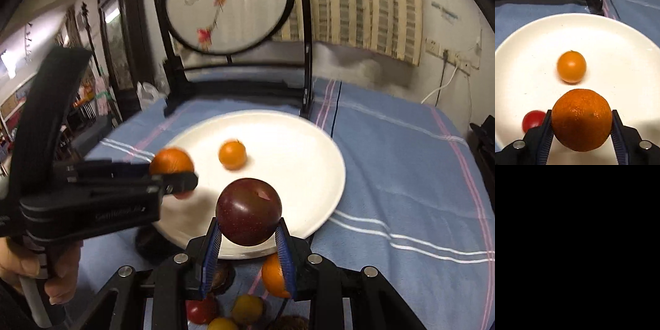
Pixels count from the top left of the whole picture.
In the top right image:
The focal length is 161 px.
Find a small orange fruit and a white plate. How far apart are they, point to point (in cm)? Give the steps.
Small orange fruit: pixel (571, 67), depth ~ 18.9 cm
White plate: pixel (649, 70), depth ~ 23.3 cm
Offset in the image plane ~ 11.7 cm
Depth offset = 23.3 - 18.9 = 4.4 cm
Straight-line distance = sqrt(offset in the image plane**2 + depth offset**2) = sqrt(11.7**2 + 4.4**2) = 12.5 cm
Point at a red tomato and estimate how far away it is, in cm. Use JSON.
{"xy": [533, 121], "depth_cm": 14.3}
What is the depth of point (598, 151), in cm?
16.0
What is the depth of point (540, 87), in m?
0.201
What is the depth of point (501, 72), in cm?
18.7
